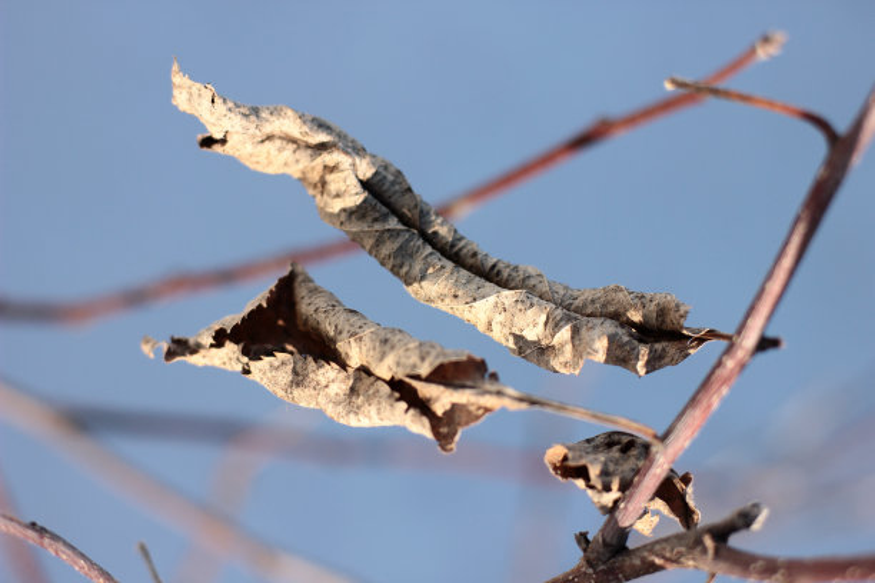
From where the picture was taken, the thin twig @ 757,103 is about 135 millimetres away.
